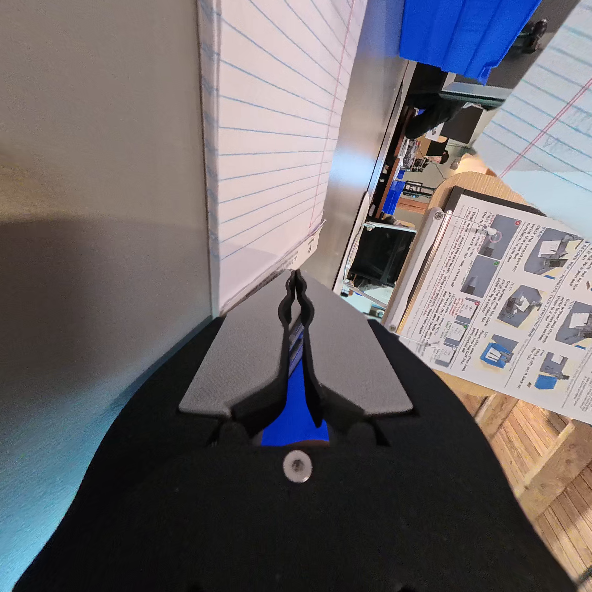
How much is the distance from the lined notepad seen at <272, 128> to the lifted sheet seen at <551, 112>? 5.2 in
Please tell me the depth of the lined notepad seen at <272, 128> as seen from the camera. 3.7 in
Does the lifted sheet seen at <551, 112> lie beyond 2.4 in of the camera? Yes or no? Yes
What's the distance from my viewpoint to the surface at <241, 284>? 4.4 in
Checking: how far is the surface at <84, 448> from the surface at <581, 182>? 8.7 in
Farther one, the surface at <486, 62> or the surface at <489, 94>? The surface at <489, 94>
